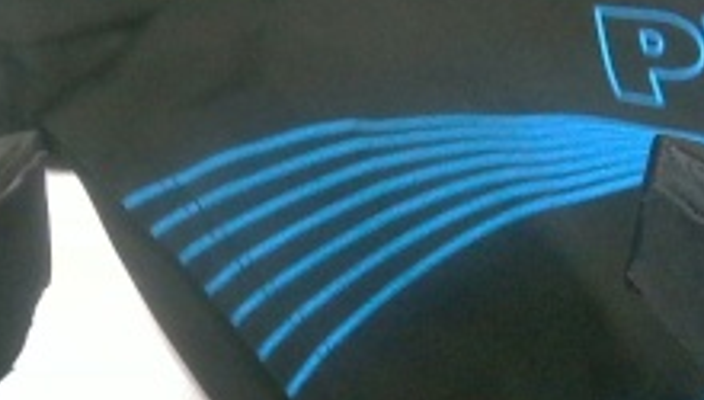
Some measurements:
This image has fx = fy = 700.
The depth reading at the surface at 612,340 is seventeen centimetres.
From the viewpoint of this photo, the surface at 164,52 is nineteen centimetres away.
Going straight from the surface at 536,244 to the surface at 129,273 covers ten centimetres.
